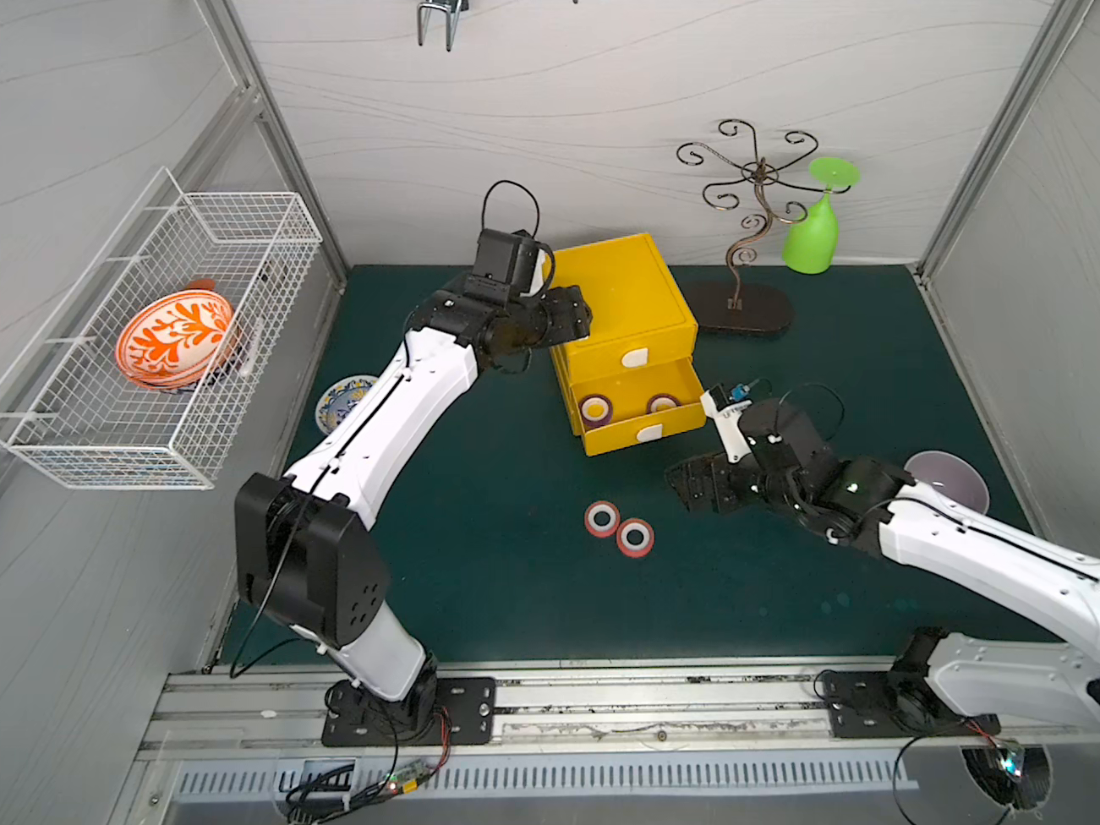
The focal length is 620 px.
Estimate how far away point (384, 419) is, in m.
0.500
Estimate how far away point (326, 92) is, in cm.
97.6
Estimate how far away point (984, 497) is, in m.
0.868
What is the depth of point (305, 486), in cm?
45.2
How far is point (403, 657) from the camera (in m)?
0.621
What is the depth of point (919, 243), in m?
1.235
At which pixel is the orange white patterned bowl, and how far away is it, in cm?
(175, 340), 68.3 cm
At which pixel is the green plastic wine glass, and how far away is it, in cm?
(809, 243), 97.5 cm
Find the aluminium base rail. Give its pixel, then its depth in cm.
(540, 713), 76.1 cm
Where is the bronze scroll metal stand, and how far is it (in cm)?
(731, 304), 115.4 cm
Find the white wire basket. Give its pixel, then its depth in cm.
(153, 364), 65.7 cm
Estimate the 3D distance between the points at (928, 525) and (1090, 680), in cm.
15.9
